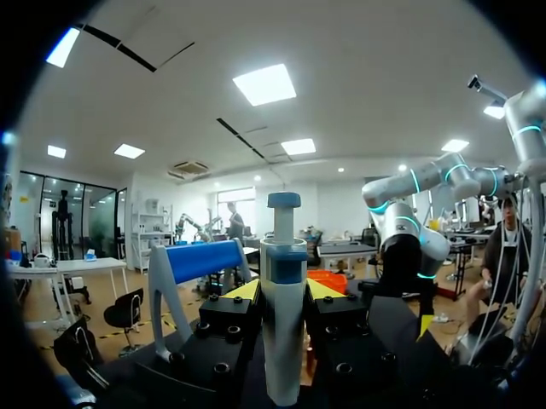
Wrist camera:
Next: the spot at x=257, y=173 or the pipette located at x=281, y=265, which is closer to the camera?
The pipette located at x=281, y=265
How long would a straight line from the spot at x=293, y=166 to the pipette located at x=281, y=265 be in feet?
14.5 feet
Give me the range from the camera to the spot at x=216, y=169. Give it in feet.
14.5 feet
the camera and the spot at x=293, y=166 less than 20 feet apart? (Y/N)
Y
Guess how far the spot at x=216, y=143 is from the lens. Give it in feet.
10.0 feet
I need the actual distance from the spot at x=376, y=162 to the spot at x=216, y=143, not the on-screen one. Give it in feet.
12.2 feet
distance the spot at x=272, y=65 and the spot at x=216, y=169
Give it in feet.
11.3 feet
